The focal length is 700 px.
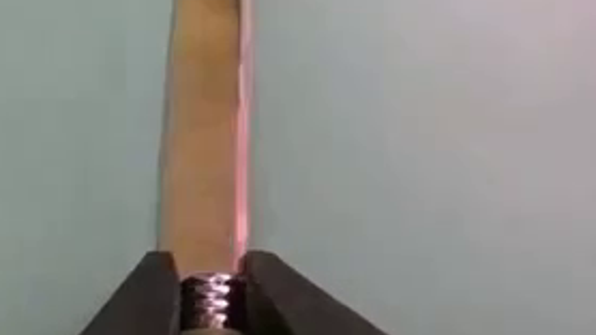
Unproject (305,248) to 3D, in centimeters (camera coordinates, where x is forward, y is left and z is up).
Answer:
(11.5, -0.1, -1.3)

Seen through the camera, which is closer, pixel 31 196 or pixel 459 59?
pixel 31 196

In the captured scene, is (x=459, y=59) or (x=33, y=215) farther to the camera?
(x=459, y=59)

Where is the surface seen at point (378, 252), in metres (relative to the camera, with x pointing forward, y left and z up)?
(0.116, -0.012, -0.014)

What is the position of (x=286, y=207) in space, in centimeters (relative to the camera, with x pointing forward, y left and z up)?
(11.9, 0.2, -0.7)

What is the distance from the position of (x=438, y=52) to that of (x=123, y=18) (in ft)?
0.204

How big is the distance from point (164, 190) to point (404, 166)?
1.63 inches

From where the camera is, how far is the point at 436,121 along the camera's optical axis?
131 mm

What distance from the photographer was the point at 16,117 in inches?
4.92

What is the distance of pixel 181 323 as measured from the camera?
9.0 centimetres

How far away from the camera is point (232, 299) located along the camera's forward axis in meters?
0.094

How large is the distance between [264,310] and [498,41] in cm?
7.8

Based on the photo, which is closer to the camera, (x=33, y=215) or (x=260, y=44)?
(x=33, y=215)

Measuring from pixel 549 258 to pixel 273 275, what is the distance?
0.047m

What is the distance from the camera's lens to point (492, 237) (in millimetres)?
119

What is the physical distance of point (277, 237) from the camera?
0.116m

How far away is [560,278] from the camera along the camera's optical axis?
11.7cm

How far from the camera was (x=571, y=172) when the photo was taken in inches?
5.01

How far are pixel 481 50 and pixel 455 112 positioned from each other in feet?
0.053

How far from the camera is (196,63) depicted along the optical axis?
0.130 metres

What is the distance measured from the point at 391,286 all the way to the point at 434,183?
21 mm
